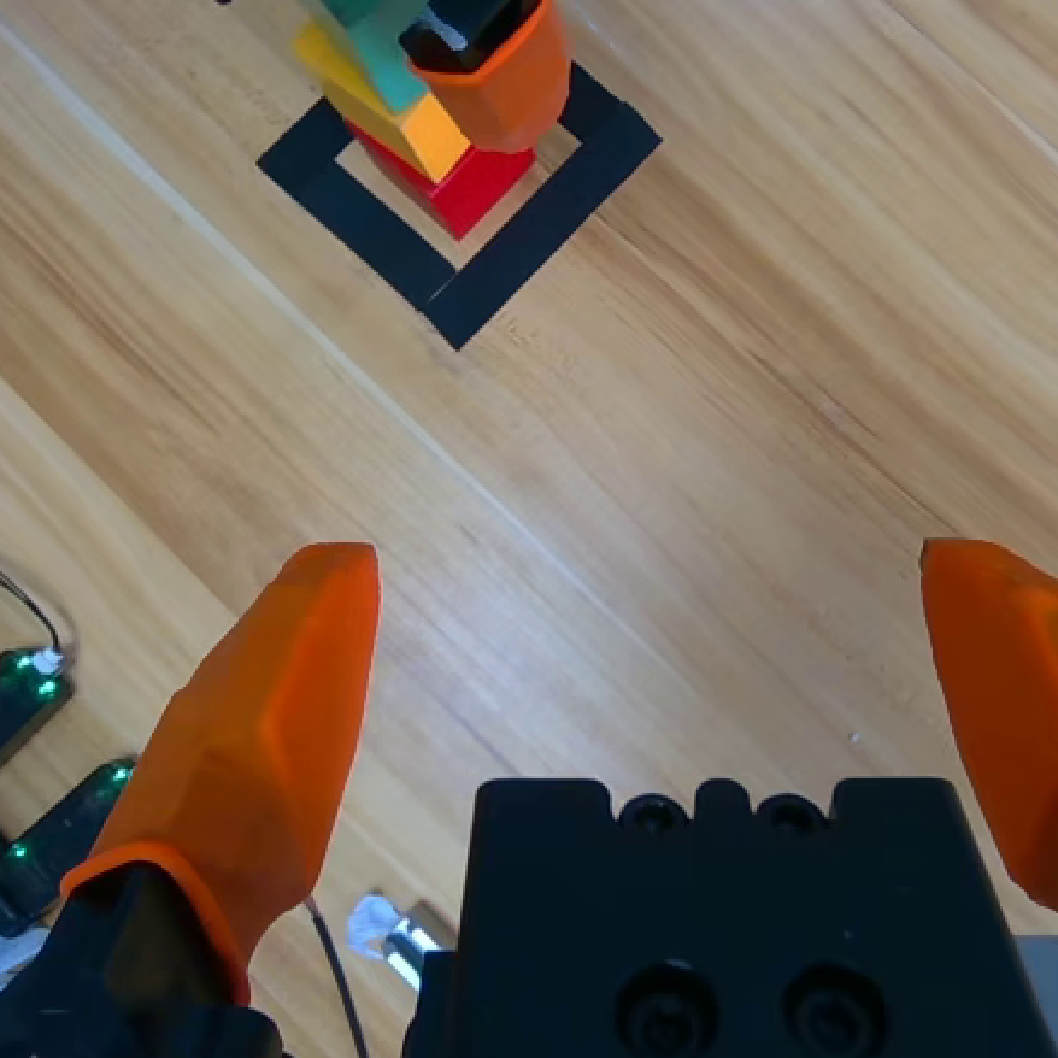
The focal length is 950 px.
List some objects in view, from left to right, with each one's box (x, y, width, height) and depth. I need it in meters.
- yellow block: [294, 22, 176, 159], 0.263 m
- red block: [347, 123, 188, 116], 0.306 m

